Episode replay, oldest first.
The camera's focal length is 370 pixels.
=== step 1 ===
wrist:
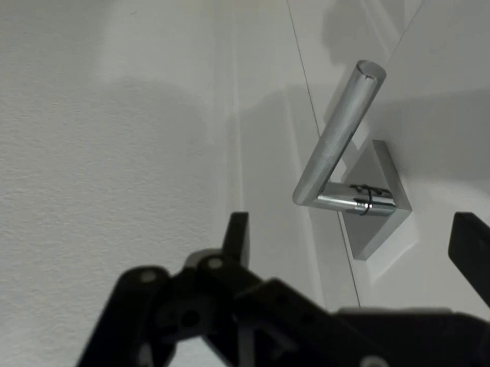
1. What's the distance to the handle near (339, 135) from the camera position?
23.4 cm.
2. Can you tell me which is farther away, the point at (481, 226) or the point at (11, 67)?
Looks like the point at (11, 67).
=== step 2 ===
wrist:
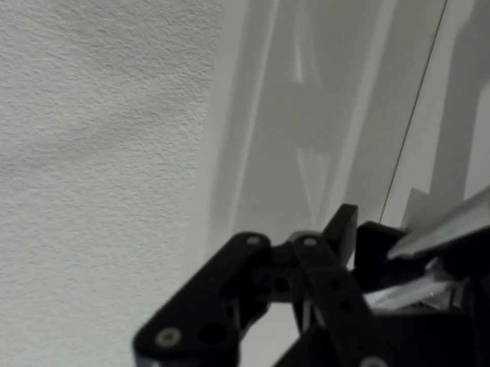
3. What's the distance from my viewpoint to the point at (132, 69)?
It's roughly 30.3 cm from the lens.
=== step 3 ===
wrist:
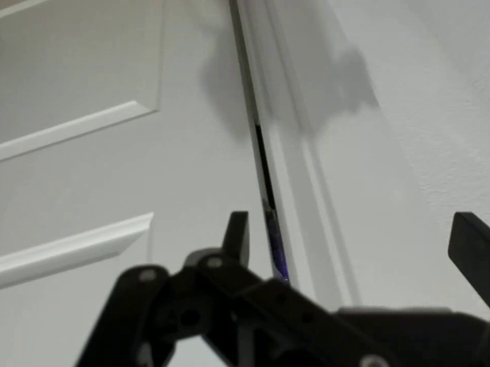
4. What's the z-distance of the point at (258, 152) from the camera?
45.3 cm or so.
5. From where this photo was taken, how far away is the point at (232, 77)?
The depth is 55.7 cm.
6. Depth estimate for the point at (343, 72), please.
39.1 cm from the camera.
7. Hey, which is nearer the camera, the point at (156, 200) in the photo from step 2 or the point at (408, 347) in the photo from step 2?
Should be the point at (408, 347) in the photo from step 2.
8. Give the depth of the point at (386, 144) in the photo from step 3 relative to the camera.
Roughly 32.8 cm from the viewpoint.
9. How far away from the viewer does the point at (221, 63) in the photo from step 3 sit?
It's 58.6 cm away.
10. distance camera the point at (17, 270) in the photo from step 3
The point at (17, 270) in the photo from step 3 sits about 47.0 cm away.
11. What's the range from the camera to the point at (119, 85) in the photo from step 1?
Looks like 59.7 cm.
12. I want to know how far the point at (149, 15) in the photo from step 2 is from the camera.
Roughly 29.4 cm.
